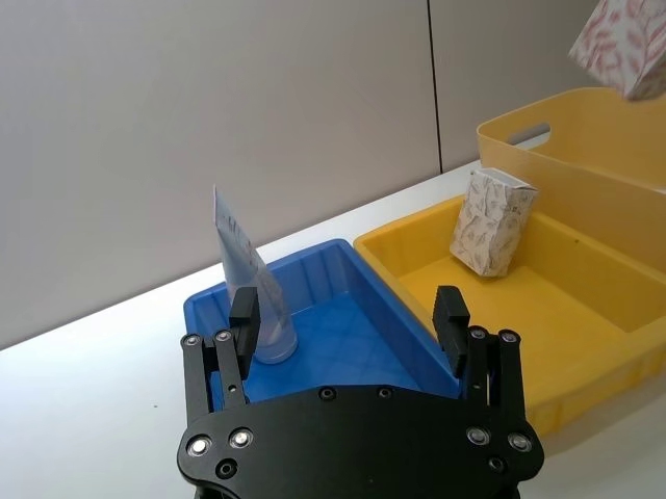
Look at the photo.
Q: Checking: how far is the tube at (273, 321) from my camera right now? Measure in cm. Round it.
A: It's 33 centimetres away.
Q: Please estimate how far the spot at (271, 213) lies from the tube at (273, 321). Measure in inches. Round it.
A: ~10 inches
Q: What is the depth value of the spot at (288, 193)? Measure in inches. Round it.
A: It's about 22 inches away.
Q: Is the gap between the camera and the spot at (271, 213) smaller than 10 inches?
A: No.
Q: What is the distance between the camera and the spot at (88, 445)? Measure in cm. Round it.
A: Around 34 centimetres.
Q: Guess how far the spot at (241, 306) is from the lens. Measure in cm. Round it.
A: 17 centimetres from the camera.
